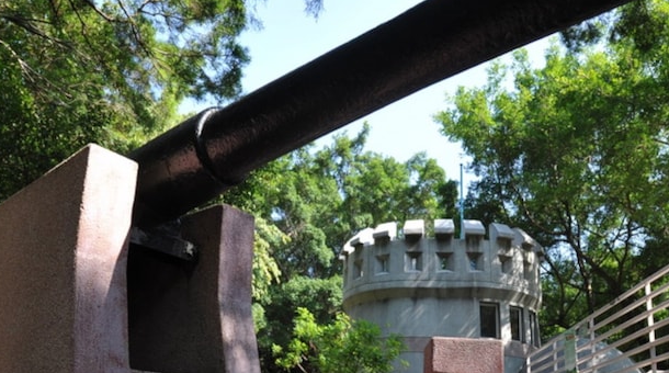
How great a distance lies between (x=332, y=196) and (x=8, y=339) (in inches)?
1023

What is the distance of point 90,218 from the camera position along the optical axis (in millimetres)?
3534

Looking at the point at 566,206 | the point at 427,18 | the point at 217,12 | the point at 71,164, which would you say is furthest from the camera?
the point at 566,206

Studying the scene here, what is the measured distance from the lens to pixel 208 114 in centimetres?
407

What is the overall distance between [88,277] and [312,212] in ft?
82.1

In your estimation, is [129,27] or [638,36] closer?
[638,36]

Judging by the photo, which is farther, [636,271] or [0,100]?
[636,271]

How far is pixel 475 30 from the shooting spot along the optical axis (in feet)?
9.40

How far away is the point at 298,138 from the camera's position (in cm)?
366

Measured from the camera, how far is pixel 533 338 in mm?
16887

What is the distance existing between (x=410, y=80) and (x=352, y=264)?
14.7 metres

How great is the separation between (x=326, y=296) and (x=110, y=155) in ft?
73.2

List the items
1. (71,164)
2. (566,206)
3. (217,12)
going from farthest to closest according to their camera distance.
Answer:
(566,206), (217,12), (71,164)

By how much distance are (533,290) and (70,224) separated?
14832mm

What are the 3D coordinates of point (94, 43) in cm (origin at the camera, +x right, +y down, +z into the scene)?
(-398, -237, 1135)

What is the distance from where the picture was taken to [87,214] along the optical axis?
11.6 feet

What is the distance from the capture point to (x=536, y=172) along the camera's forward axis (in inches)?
747

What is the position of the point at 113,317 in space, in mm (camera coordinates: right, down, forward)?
(-1122, 665, 3441)

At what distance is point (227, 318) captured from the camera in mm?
4122

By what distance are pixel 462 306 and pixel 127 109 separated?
8.98 m

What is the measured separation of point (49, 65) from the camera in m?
11.4

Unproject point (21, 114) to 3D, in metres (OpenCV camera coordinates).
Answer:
(-4.39, -1.00, 9.52)

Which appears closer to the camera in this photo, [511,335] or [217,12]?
[217,12]
